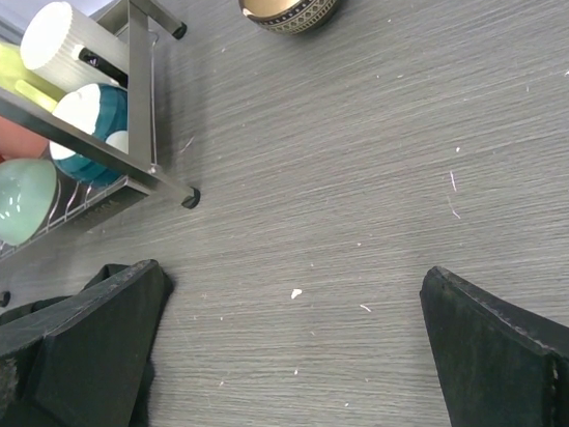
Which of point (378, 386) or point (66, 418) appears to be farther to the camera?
point (378, 386)

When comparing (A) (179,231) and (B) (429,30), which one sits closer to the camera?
(B) (429,30)

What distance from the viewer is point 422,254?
0.321 m

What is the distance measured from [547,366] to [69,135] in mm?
381

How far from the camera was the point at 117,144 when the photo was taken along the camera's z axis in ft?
1.506

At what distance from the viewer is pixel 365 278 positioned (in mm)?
341

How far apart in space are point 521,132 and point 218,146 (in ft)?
0.981

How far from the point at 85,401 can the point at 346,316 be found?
0.261 metres

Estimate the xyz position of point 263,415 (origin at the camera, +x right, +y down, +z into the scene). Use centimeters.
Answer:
(-1.6, 16.1, 35.5)

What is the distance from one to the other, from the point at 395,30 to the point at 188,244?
0.287 m

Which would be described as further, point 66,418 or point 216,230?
point 216,230

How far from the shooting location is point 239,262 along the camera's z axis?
1.374 feet

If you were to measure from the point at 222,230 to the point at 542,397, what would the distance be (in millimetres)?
384

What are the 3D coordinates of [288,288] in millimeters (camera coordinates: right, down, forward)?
(4, 64, 379)

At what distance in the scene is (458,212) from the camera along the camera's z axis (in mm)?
314

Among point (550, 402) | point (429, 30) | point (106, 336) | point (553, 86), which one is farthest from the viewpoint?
point (429, 30)

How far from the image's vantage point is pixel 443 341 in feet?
0.416

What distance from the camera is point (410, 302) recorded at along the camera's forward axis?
315 millimetres

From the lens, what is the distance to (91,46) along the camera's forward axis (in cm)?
48.9

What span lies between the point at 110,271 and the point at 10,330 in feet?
1.227

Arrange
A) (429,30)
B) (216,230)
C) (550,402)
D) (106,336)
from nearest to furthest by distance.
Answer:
(550,402), (106,336), (429,30), (216,230)

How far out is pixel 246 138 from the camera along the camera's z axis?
46.6 cm

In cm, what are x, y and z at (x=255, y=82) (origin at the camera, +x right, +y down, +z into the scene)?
(-3.1, -14.1, 48.5)
